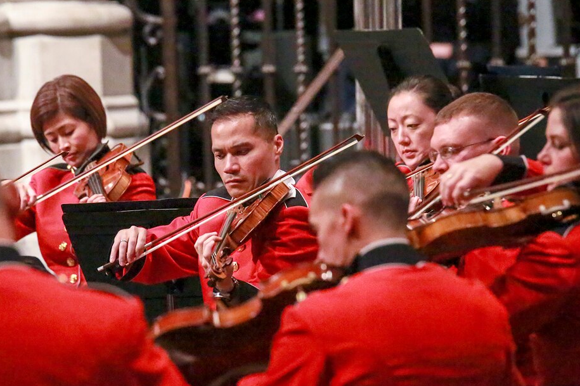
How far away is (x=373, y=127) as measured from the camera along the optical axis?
8547 mm

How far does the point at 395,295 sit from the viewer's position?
3.98 metres

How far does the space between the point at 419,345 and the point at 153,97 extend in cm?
866

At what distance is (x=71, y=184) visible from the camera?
292 inches

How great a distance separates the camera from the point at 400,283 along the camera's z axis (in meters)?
4.02

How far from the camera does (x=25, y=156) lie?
10.5 metres

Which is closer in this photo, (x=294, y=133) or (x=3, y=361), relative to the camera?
(x=3, y=361)

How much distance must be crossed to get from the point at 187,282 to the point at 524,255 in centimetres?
277

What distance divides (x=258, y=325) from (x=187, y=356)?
157mm

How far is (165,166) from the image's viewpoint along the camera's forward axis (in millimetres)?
11966

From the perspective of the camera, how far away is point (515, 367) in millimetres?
4265

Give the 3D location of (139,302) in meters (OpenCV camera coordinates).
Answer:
(-0.27, 0.20, 4.06)

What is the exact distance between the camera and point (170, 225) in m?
6.71

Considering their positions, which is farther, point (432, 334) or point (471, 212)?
point (471, 212)

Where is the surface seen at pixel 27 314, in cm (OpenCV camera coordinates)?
(-43, 20, 371)

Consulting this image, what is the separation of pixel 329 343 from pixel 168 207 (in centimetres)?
295

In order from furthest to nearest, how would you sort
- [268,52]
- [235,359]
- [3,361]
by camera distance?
[268,52] > [235,359] > [3,361]

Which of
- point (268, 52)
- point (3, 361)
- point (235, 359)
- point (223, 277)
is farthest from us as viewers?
point (268, 52)

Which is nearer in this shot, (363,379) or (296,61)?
(363,379)

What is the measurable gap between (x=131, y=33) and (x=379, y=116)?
314 centimetres

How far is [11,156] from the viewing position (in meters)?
10.5

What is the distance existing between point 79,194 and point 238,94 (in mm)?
3725

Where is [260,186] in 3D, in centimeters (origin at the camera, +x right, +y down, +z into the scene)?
(-8, -2, 625)
